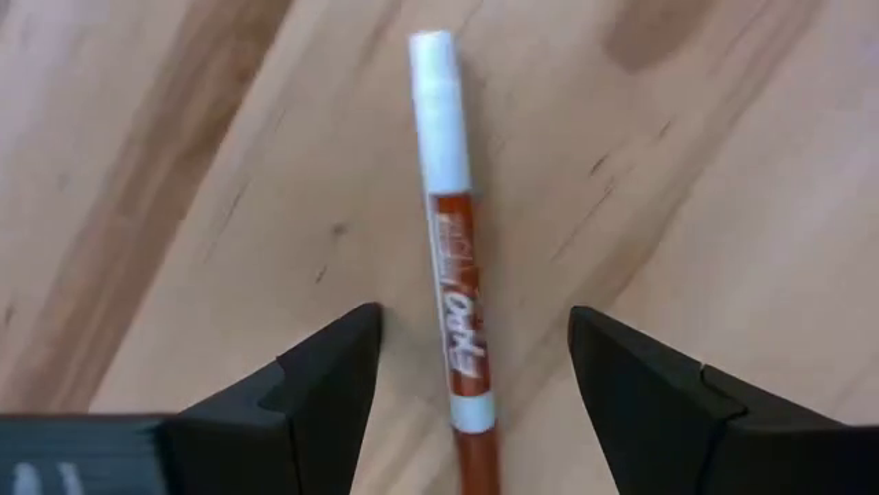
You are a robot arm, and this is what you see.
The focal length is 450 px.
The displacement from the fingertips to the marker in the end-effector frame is 8 mm left, 17 mm up and 6 mm back.
